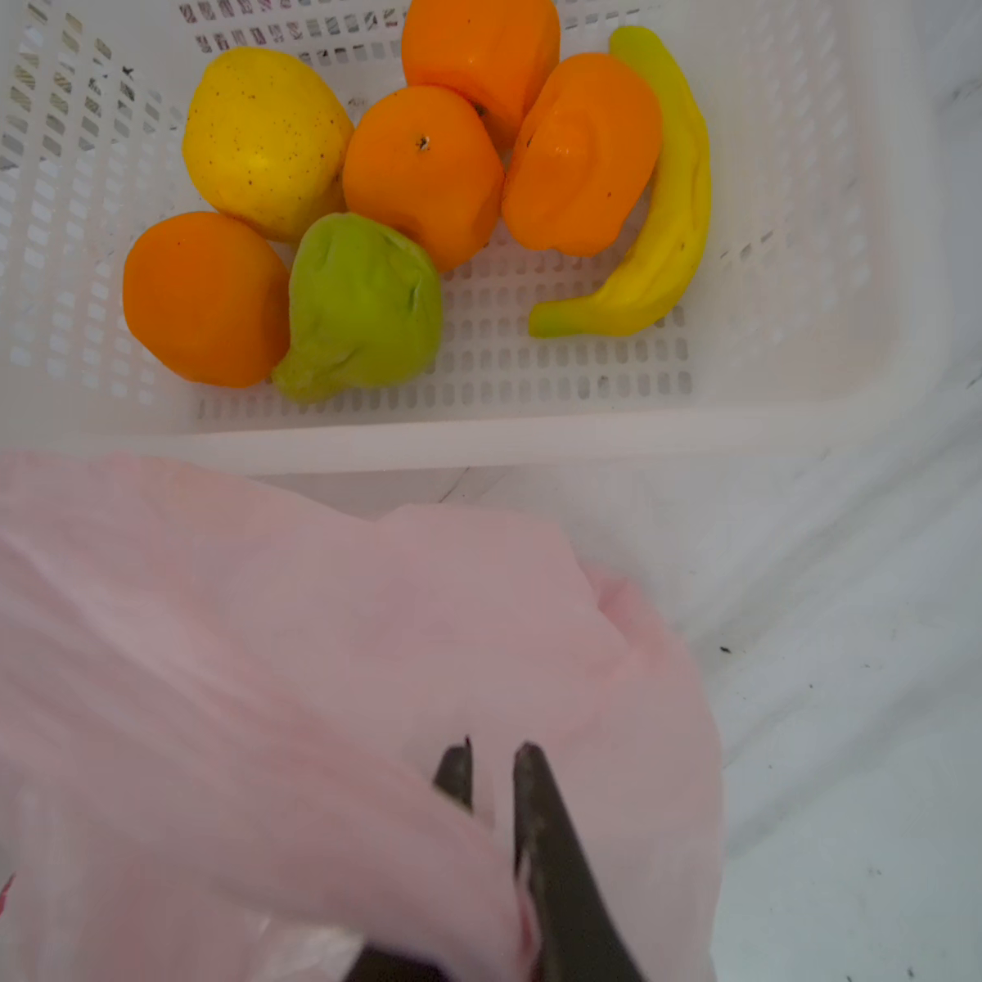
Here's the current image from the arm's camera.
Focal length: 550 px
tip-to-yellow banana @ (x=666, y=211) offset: Right 0.075 m, up 0.076 m, forward 0.198 m.
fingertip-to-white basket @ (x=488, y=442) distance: 0.093 m.
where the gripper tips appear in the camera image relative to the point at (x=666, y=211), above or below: Below.
